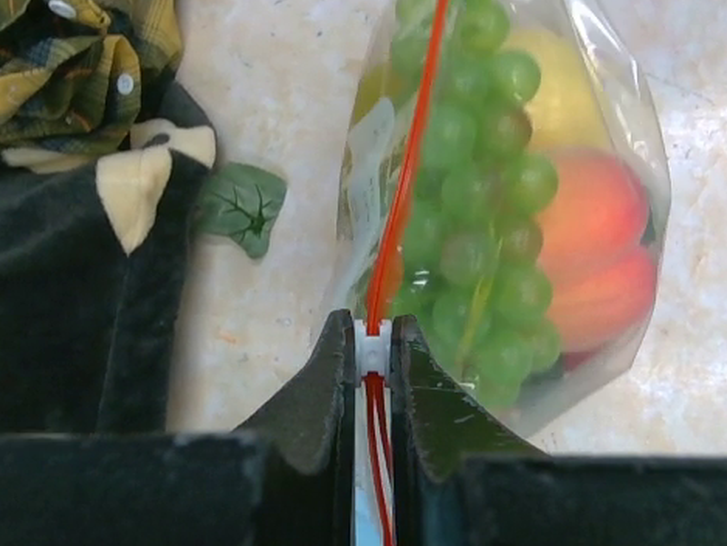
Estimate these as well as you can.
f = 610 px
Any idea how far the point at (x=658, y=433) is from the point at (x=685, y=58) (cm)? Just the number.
21.4

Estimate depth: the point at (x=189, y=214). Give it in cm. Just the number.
38.3

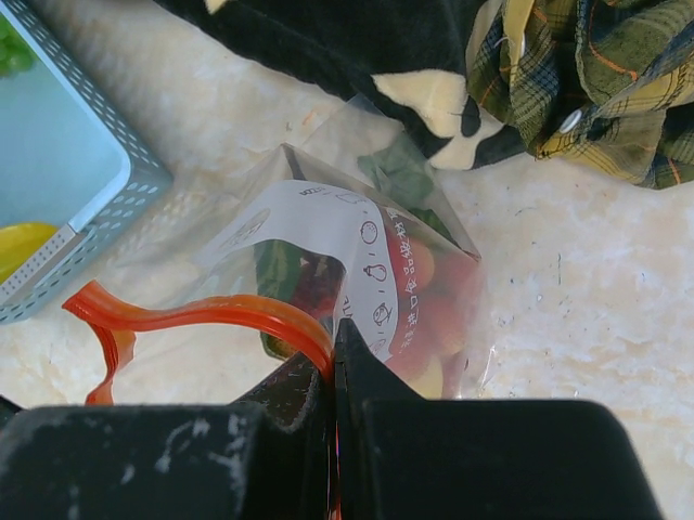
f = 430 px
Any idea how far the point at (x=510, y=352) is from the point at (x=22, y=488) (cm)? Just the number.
36.2

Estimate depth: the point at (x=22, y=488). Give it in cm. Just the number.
3.0

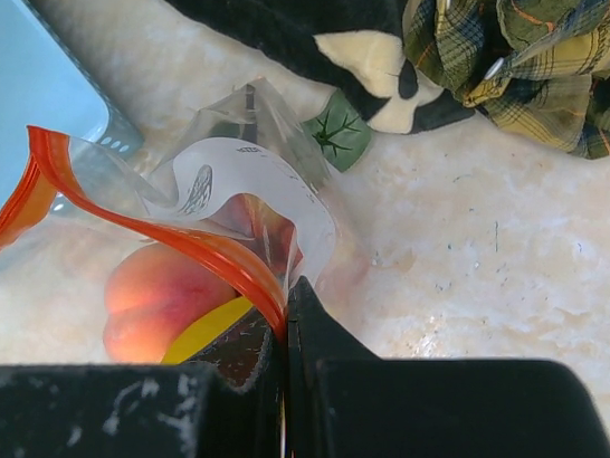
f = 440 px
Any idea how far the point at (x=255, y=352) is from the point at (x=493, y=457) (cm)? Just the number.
5.6

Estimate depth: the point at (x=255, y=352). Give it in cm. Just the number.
8.1

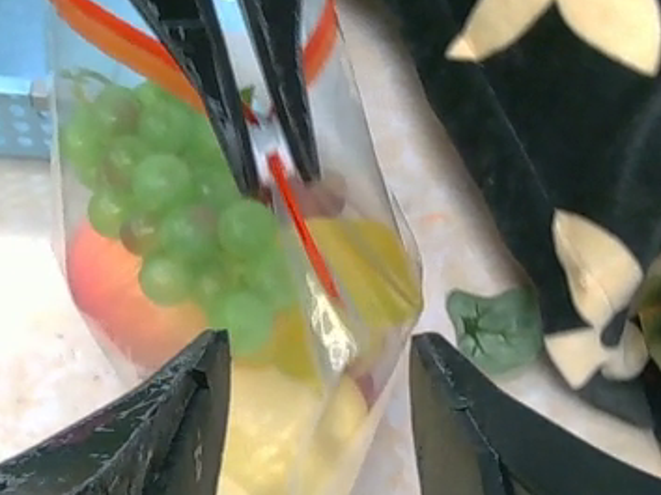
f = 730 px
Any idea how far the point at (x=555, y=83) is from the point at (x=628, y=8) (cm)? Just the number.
5.5

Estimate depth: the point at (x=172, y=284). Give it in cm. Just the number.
23.3

